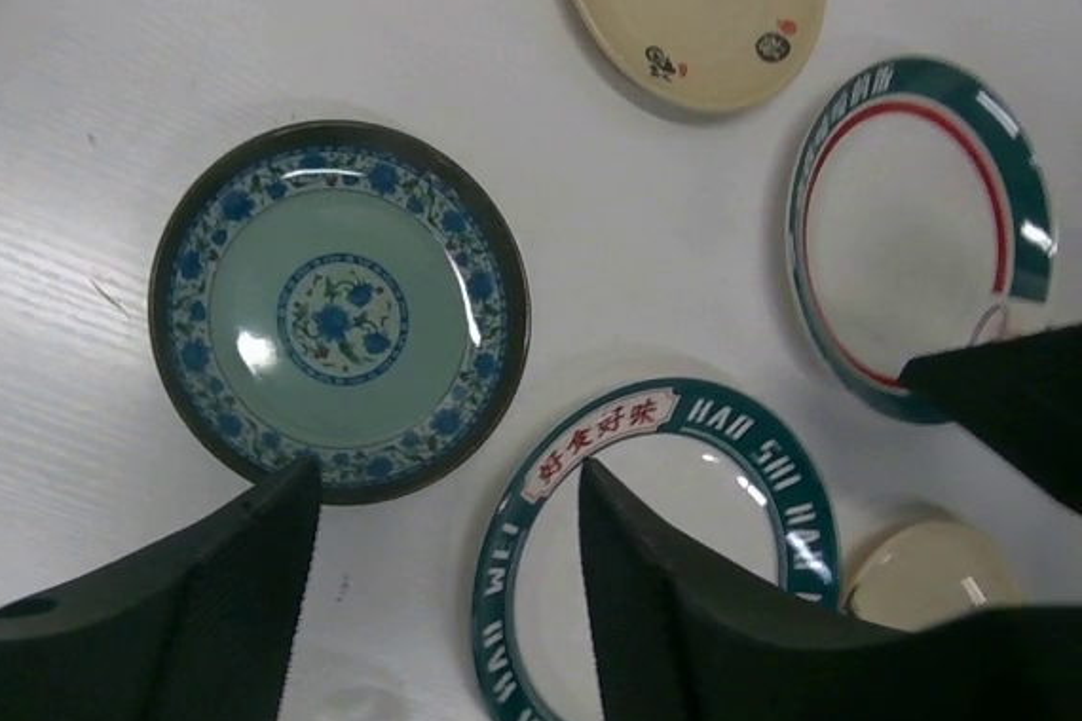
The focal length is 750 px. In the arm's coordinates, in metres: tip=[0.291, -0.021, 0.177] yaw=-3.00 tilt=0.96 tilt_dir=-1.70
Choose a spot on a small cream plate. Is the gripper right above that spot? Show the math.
Small cream plate: at (705, 10)
Going straight down, the gripper lands at: (319, 437)
Gap right in the image ≈ 0.184 m
Gap up in the image ≈ 0.207 m
Image right, in the arm's axes = (cos(yaw), sin(yaw)) = (cos(-3.00), sin(-3.00)) = (-0.990, -0.141)
Image up, in the arm's axes = (-sin(yaw), cos(yaw)) = (0.141, -0.990)
Move = gap right * image right + gap up * image up = 0.184 * (-0.990, -0.141) + 0.207 * (0.141, -0.990) = (-0.153, -0.231) m
Goal = tip + move = (0.291, -0.021) + (-0.153, -0.231) = (0.138, -0.252) m
Length of the move = sqrt((-0.153)^2 + (-0.231)^2) = 0.277 m
Lined up (within 0.02 m)? 0.277 >= 0.02, so no
